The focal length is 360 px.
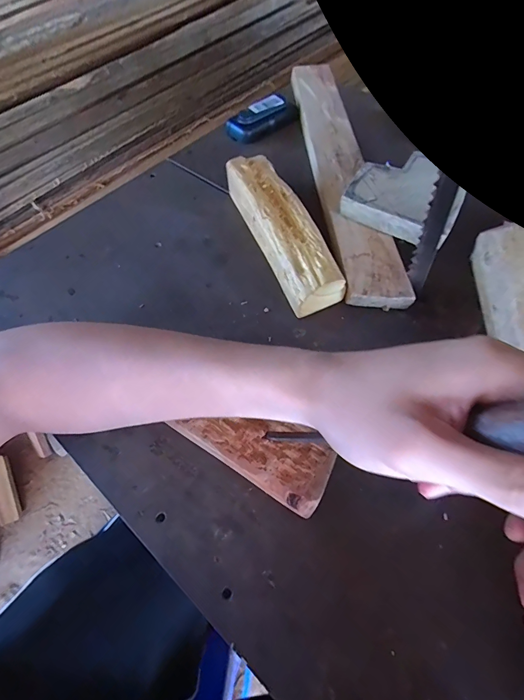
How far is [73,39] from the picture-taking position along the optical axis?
1.012 m

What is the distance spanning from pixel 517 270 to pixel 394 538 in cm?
19.3

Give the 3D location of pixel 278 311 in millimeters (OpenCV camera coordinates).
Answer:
(16, -38, 362)

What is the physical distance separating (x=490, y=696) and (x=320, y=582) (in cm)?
11.1

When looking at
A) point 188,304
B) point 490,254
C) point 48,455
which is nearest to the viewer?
point 490,254

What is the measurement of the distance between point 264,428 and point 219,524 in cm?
7.6

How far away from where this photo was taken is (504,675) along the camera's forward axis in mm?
220

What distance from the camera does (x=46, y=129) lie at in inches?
42.99

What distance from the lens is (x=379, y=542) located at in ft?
0.845

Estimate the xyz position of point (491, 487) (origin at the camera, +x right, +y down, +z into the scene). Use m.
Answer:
(0.079, 0.047, 0.125)

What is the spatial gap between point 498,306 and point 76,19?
4.397 ft

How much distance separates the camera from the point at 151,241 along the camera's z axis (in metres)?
0.412

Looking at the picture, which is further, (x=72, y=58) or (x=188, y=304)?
(x=72, y=58)

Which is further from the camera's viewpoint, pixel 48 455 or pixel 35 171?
pixel 35 171

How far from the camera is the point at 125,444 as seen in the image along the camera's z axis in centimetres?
30.2

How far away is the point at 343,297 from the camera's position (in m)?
0.363

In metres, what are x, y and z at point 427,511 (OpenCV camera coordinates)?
(0.121, 0.118, 0.266)

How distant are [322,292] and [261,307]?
6.4 cm

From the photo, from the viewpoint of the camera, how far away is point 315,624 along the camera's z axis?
0.235 meters

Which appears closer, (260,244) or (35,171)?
(260,244)

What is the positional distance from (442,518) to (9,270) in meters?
0.477

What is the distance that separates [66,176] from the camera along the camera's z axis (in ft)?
3.591

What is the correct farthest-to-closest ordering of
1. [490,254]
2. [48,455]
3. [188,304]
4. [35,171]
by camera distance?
[35,171] > [48,455] > [188,304] > [490,254]
